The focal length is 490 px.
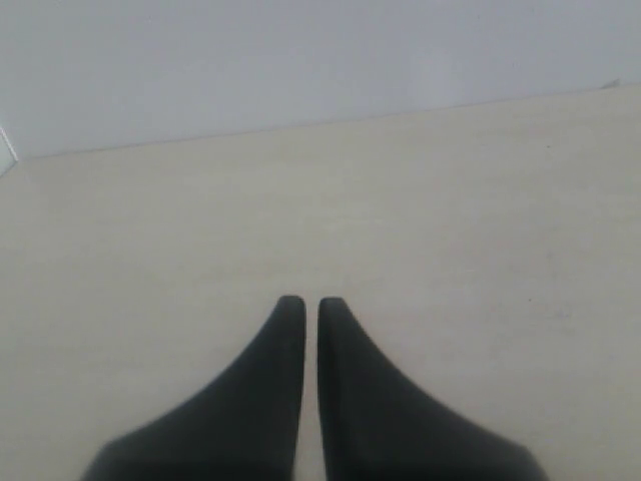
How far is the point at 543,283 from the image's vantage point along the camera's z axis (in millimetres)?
370

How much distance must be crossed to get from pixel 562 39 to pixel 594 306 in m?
0.38

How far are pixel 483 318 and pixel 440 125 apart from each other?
32.4cm

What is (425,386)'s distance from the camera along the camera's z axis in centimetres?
31.0

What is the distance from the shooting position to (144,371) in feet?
1.14

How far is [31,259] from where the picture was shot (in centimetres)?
48.1

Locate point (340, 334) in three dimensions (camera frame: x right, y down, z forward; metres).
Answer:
(0.004, 0.022, 0.095)

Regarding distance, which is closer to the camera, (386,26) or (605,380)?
(605,380)

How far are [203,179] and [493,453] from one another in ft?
1.78

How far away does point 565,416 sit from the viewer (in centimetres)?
28.2

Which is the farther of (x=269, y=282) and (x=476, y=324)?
(x=269, y=282)

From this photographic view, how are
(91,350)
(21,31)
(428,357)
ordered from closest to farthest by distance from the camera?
(428,357) → (91,350) → (21,31)

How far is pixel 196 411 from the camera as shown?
0.07 meters

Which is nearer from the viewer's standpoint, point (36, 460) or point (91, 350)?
point (36, 460)

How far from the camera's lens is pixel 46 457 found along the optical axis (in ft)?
0.99

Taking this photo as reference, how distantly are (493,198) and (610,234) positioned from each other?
10.1cm

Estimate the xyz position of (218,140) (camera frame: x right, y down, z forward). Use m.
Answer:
(-0.133, -0.103, 0.656)

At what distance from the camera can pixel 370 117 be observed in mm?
649

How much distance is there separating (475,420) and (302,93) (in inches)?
17.58

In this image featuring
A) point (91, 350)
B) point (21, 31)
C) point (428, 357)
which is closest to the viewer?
point (428, 357)

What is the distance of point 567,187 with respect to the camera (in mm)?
469

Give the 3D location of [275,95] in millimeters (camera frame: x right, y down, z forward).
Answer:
(-54, -155, 623)

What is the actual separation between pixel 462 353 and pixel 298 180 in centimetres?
27.9
